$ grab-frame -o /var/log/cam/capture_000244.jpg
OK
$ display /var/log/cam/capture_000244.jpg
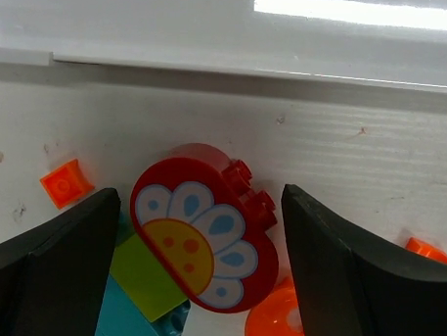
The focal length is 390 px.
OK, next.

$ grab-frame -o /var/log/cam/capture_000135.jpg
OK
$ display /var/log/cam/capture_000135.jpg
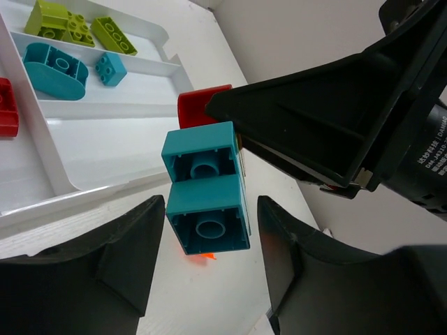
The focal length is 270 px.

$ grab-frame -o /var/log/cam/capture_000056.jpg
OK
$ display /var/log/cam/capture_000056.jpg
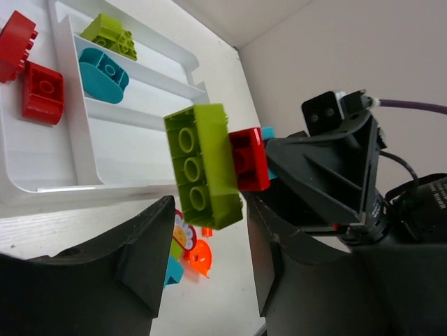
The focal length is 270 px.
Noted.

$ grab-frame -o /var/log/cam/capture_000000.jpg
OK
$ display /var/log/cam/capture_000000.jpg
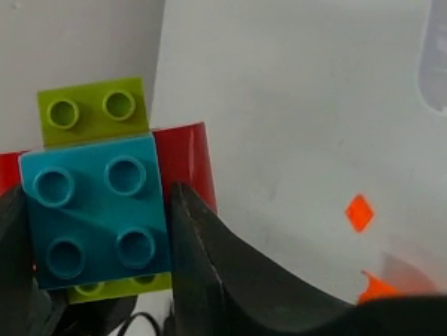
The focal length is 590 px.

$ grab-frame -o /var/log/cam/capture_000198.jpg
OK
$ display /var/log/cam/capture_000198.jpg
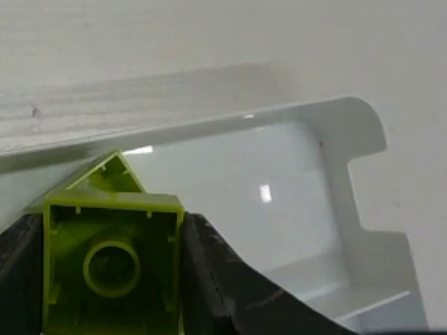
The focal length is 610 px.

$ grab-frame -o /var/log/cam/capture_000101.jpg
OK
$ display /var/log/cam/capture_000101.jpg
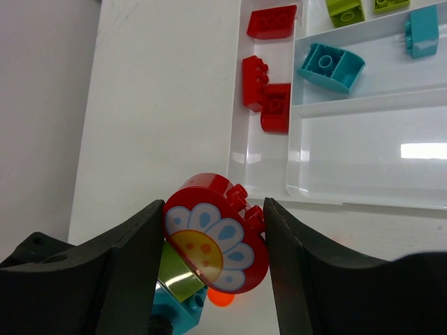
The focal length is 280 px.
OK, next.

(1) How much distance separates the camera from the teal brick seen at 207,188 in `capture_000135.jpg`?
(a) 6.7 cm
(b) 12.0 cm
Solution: (b) 12.0 cm
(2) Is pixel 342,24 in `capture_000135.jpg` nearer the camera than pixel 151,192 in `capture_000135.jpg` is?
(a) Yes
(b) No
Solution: (b) No
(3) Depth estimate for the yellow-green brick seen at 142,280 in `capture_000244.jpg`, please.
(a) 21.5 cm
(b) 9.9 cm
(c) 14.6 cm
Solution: (c) 14.6 cm
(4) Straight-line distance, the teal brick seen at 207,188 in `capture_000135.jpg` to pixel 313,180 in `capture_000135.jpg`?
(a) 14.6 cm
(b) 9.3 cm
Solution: (b) 9.3 cm
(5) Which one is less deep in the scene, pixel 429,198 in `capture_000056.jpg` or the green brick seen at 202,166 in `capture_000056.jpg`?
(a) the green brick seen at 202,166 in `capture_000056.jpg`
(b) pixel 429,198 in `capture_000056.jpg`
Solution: (a) the green brick seen at 202,166 in `capture_000056.jpg`
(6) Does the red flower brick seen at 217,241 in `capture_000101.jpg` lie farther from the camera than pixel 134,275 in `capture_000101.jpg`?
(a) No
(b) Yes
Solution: (b) Yes
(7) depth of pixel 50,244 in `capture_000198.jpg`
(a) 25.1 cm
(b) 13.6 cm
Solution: (b) 13.6 cm
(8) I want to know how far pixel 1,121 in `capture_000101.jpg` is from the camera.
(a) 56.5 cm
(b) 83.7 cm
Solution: (a) 56.5 cm
